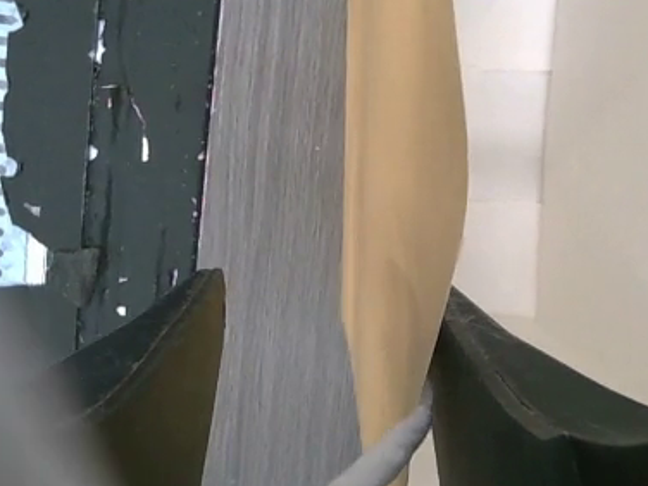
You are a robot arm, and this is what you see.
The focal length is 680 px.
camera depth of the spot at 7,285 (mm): 365
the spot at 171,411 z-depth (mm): 102
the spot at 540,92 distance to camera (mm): 357
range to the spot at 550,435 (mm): 64
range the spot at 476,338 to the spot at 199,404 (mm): 52
